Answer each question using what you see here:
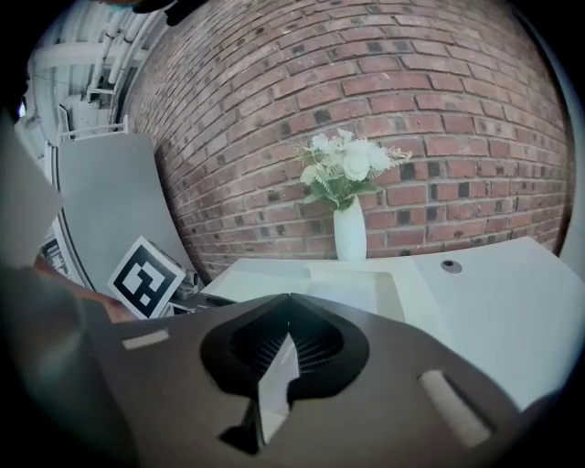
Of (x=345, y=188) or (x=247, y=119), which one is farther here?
(x=247, y=119)

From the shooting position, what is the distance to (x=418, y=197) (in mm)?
277

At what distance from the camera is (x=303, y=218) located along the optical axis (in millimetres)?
414

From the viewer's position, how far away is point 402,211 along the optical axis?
30.5cm

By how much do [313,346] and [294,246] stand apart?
0.390m

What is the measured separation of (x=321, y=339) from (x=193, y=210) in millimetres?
749

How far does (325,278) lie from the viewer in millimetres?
325

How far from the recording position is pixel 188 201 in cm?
58.4

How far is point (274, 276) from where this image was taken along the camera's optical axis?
406mm

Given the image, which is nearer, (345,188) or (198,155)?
(345,188)

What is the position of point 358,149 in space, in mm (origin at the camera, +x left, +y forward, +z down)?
(-117, 209, -142)

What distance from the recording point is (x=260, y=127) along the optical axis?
0.345 meters

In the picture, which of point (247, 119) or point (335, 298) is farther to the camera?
point (247, 119)

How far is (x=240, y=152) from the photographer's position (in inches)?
15.57

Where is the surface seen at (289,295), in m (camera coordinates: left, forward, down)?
(0.002, 0.101, 0.051)

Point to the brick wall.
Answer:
[411, 82]

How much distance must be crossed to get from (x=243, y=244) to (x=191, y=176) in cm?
39.1

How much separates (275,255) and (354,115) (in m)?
0.496
